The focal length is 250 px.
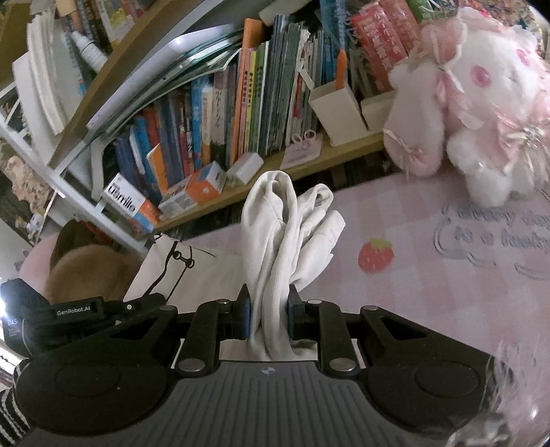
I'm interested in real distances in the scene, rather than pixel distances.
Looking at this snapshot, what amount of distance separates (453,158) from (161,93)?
361 mm

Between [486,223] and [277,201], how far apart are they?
208 mm

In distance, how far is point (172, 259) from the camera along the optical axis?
27.1cm

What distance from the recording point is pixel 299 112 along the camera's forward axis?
34.6 centimetres

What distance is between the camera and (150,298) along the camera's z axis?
235 millimetres

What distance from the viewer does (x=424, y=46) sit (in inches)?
6.62

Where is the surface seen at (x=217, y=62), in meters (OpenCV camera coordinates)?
(-0.064, -0.216, 0.279)

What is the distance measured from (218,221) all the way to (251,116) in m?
0.207

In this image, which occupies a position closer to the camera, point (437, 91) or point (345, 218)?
point (437, 91)

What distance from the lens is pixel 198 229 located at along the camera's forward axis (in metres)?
0.527

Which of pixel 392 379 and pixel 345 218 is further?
pixel 345 218

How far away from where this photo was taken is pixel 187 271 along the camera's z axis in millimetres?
260

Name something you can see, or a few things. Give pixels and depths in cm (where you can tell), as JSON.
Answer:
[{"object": "black line drawing", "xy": [178, 262], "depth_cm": 26.8}, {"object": "pink-and-white plush toy", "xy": [481, 103]}, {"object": "brown plush", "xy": [86, 268], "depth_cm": 46.2}, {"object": "white garment", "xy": [275, 233], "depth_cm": 13.1}, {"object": "sheet", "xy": [429, 282], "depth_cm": 18.9}, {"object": "wooden bookshelf", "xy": [252, 182]}]

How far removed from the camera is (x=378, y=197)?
28.2cm

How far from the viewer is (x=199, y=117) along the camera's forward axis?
379mm

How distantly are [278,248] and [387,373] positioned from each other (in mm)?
87

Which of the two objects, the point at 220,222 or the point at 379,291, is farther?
the point at 220,222

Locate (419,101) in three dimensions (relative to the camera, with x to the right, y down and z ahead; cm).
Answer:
(14.6, -12.1, 19.1)
